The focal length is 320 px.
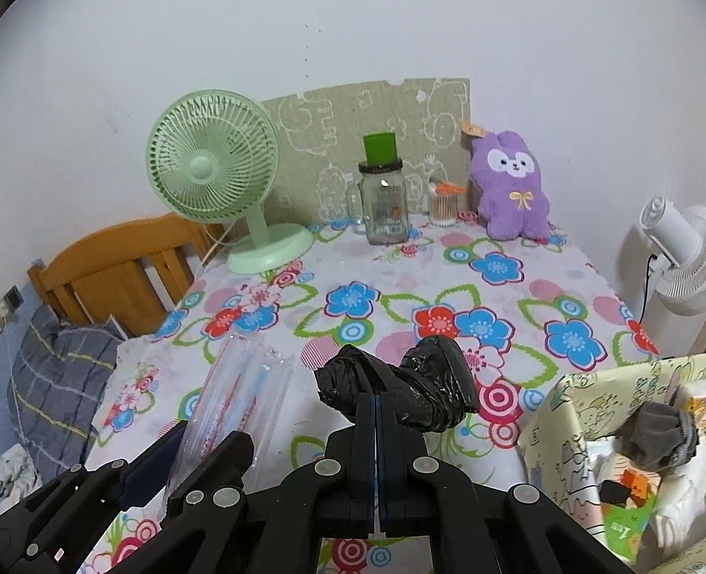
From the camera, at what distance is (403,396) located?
129 mm

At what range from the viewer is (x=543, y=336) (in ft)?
1.03

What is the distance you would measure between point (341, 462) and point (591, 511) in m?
0.13

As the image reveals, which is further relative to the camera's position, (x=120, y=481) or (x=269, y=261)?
(x=269, y=261)

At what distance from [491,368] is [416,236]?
32.2 centimetres

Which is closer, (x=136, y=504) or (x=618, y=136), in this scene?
(x=136, y=504)

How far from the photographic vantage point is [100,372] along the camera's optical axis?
66.2 centimetres

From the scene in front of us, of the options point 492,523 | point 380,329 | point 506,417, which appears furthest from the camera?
point 380,329

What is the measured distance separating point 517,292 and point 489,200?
198 millimetres

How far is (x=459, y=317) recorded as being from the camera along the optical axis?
365 mm

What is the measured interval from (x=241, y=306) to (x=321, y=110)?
396 millimetres

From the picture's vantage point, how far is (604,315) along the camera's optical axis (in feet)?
1.05

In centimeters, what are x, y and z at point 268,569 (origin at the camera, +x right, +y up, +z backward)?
(-1.7, -5.0, -4.0)

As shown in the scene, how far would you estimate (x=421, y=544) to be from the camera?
169 millimetres

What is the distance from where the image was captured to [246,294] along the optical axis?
0.49 m

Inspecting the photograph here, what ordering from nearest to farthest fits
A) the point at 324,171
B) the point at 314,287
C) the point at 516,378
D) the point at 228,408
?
the point at 228,408 → the point at 516,378 → the point at 314,287 → the point at 324,171

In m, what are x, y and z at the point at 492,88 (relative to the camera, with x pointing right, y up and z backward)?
(0.258, 0.394, -0.490)

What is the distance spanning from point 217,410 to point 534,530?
0.426 feet

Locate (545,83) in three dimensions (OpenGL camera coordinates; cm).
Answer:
(37.0, 42.3, -45.9)

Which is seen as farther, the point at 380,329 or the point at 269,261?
the point at 269,261

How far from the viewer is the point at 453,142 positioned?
0.57m

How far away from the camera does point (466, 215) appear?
23.96 inches

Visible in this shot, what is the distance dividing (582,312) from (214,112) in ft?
1.81
